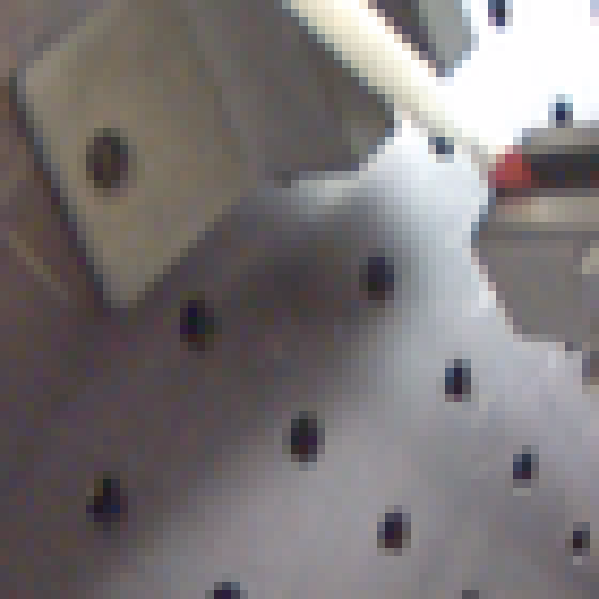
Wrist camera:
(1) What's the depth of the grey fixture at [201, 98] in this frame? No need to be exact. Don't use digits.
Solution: Five inches.
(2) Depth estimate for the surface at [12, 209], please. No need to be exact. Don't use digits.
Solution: Five inches.
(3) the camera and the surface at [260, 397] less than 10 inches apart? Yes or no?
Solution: Yes.
